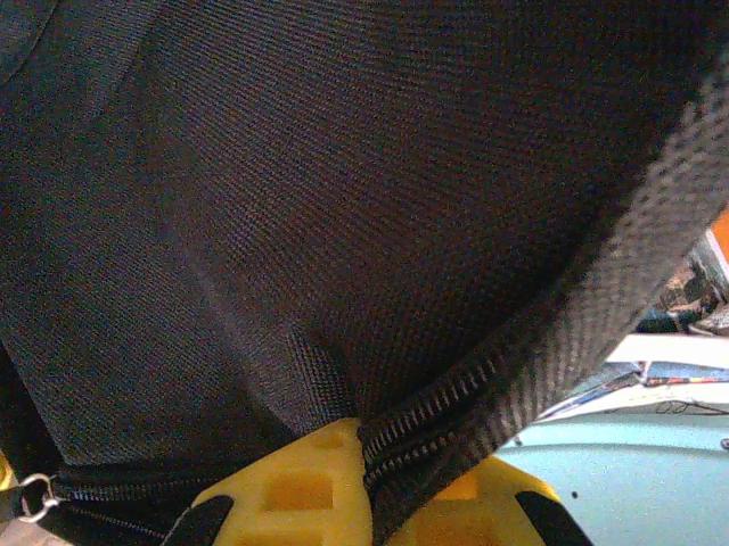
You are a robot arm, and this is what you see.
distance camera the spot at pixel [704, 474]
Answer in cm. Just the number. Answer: 14.1
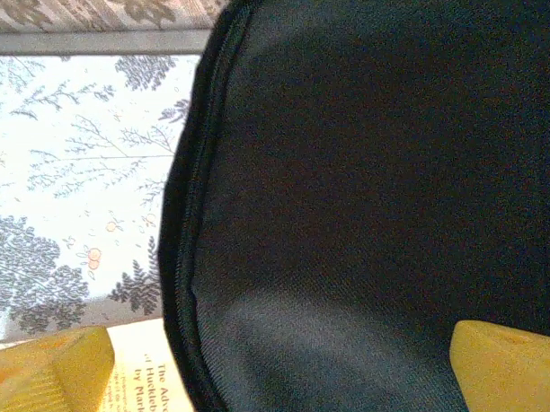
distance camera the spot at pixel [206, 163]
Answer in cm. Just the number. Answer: 15.4
